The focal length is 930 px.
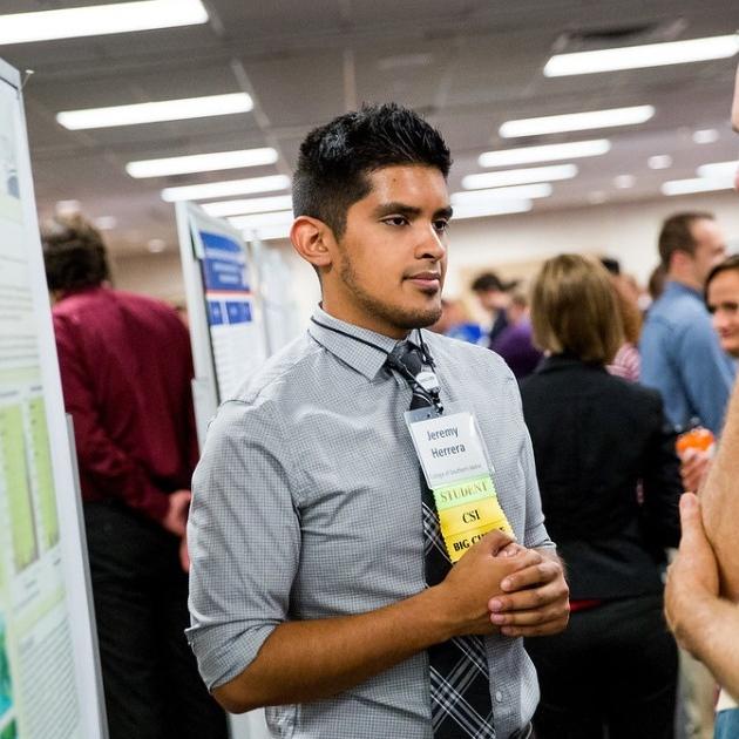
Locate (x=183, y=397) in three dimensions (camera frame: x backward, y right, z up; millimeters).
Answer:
(-2787, -555, -82)

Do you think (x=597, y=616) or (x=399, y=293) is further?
(x=597, y=616)

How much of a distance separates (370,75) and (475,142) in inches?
108

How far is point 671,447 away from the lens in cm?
222

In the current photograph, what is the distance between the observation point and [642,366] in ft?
11.2

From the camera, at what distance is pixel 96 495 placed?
260 cm

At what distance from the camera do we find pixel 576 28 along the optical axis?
5.88 m

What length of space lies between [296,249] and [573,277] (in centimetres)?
109

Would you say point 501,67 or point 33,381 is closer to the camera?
point 33,381

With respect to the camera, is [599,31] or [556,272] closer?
[556,272]

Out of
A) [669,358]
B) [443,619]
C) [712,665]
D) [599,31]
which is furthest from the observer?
[599,31]

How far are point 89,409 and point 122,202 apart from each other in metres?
8.18

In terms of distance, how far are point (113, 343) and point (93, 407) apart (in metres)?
0.19

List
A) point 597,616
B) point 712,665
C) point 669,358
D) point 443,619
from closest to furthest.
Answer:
point 712,665 → point 443,619 → point 597,616 → point 669,358

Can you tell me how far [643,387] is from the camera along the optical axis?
2.23 metres

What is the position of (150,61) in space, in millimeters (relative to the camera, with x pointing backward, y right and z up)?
(-5645, -1323, 1863)

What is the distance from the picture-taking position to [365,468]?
1299mm

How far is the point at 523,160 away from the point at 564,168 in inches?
37.5

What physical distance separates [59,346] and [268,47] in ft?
11.9

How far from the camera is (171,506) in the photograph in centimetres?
263

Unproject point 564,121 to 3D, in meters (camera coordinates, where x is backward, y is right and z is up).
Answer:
(-8.41, 1.76, 2.24)

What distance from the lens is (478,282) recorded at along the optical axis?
8.02 m

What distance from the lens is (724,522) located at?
104 centimetres
